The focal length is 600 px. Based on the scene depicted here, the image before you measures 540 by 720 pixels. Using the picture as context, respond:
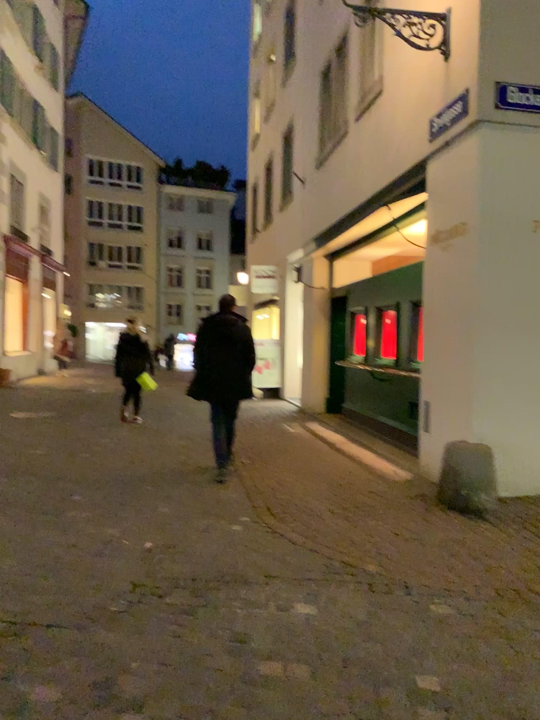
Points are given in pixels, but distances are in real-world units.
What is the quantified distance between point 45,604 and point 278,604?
108 centimetres

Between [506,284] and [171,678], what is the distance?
150 inches

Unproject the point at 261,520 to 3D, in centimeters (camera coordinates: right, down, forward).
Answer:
(-5, 117, 416)

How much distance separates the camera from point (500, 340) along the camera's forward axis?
15.6 ft

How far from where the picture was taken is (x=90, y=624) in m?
2.58

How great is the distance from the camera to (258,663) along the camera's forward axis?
7.65 ft

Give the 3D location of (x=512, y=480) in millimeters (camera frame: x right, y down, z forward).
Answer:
(1913, 1014, 4711)

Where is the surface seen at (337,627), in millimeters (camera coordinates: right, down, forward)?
(304, 1217, 2648)

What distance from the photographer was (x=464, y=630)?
269 cm

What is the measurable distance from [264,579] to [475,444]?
8.03 ft

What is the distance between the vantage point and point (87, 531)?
3.74 metres

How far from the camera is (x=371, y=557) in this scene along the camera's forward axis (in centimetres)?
351

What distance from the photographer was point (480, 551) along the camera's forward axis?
145 inches

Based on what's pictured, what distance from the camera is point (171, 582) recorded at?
305 cm

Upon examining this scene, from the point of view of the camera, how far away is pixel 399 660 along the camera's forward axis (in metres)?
2.40
